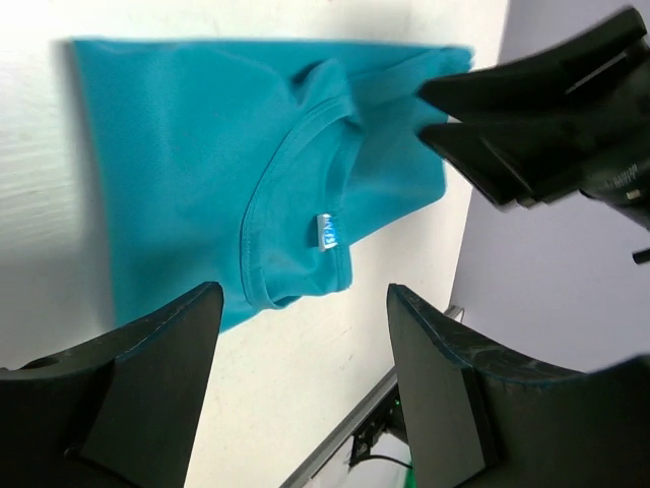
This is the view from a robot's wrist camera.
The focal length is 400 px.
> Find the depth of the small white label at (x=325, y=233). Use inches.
11 inches
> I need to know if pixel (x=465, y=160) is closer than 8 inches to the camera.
Nope
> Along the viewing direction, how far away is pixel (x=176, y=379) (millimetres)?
104 millimetres
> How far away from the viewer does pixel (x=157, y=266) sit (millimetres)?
200 millimetres
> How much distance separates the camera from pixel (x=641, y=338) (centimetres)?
64 centimetres
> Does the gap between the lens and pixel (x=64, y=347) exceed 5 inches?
Yep
